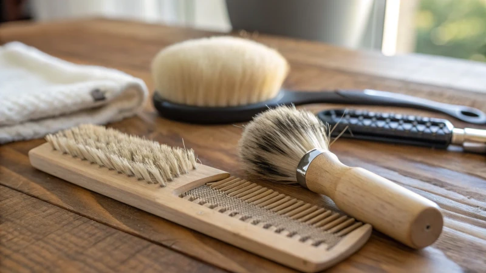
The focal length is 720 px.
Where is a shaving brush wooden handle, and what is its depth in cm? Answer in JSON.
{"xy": [375, 201], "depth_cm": 30.0}
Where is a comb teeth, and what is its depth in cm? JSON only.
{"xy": [273, 212], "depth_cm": 31.5}
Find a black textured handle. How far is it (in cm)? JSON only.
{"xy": [390, 127], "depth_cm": 40.4}
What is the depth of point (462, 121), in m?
0.440
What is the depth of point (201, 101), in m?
0.435
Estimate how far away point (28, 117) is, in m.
0.415
